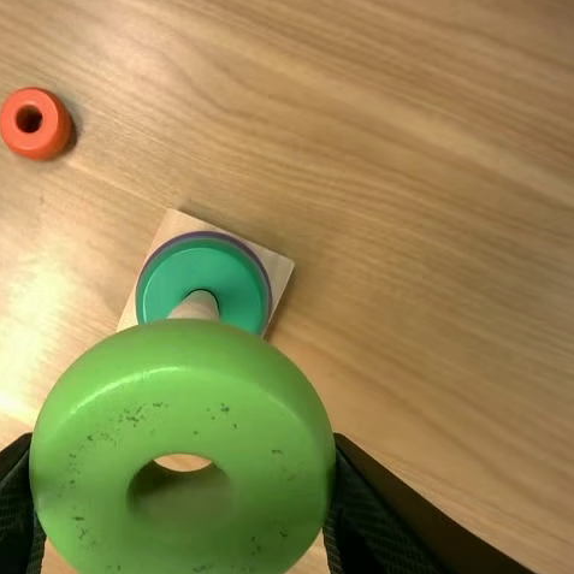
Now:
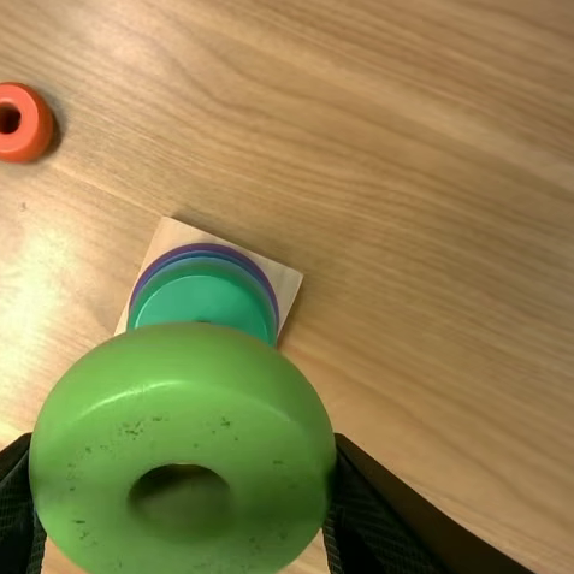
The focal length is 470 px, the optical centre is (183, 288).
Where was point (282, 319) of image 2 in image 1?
[274, 303]
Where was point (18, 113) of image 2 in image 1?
[40, 115]
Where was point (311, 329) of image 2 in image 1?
[301, 314]
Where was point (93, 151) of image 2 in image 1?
[106, 150]
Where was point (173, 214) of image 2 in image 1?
[177, 207]
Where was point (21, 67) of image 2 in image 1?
[42, 75]
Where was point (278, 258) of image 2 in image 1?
[272, 247]
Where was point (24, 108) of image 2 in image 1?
[46, 111]
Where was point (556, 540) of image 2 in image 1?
[530, 516]
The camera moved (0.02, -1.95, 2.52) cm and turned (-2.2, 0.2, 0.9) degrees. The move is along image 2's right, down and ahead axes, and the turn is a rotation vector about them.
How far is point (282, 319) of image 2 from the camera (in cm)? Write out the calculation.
In image 1: (274, 303)
Lens distortion: small
Without the rotation = (274, 303) rotated by (2.2, -0.2, -0.9) degrees = (272, 284)
Shift in y = 284 - 319 = -35 px
Pixels from centre = 284 - 288 = -4 px
Depth = (focal length * move down - pixels from centre * move ahead) / shift = (470 * (-1.95) - (-4) * 2.52) / (-35) = (-916.5 - (-10.08)) / (-35) = -906.42 / (-35) = 25.9 cm
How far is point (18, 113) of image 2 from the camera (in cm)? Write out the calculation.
In image 1: (40, 115)
Lens distortion: small
Without the rotation = (40, 115) rotated by (2.2, -0.2, -0.9) degrees = (33, 96)
Shift in y = 96 - 113 = -17 px
Pixels from centre = 96 - 288 = -192 px
Depth = (focal length * move down - pixels from centre * move ahead) / shift = (470 * (-1.95) - (-192) * 2.52) / (-17) = (-916.5 - (-483.84)) / (-17) = -432.66 / (-17) = 25.5 cm
